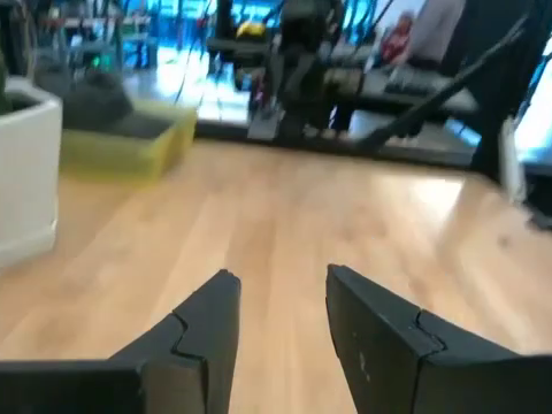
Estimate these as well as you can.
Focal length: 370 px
(1) Which object has the greater depth, pixel [550, 268] or pixel [14, 98]?
Solution: pixel [550, 268]
(2) What is the distance between the camera and pixel [380, 240]? I need it in meters.
Solution: about 0.456 m
(3) Judging from the image, how far is pixel [246, 120] from pixel [403, 358]? I need it in meters.
Solution: about 0.765 m
(4) Hey, which is nearer the camera, pixel [507, 93] or pixel [246, 120]?
Solution: pixel [507, 93]
(5) Between pixel [380, 240] and pixel [219, 39], how far is it? I need it in meters.
Solution: about 0.946 m
